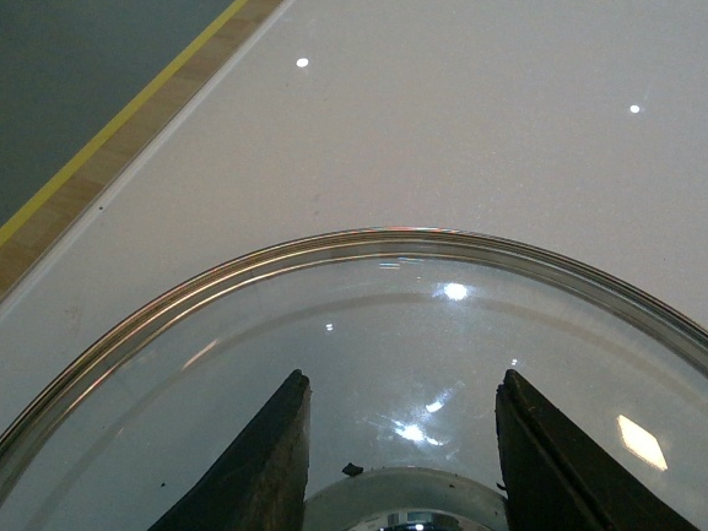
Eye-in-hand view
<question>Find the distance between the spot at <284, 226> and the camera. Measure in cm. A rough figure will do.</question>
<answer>Approx. 21 cm</answer>
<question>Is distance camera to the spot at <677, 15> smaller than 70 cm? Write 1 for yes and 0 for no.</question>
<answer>1</answer>
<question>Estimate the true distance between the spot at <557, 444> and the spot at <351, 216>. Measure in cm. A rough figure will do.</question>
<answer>Approx. 14 cm</answer>
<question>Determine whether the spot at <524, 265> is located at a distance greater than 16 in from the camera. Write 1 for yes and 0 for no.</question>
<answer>0</answer>
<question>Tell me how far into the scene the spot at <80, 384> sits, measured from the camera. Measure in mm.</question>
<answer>Approx. 140 mm</answer>
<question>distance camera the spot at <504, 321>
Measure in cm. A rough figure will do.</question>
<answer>Approx. 17 cm</answer>
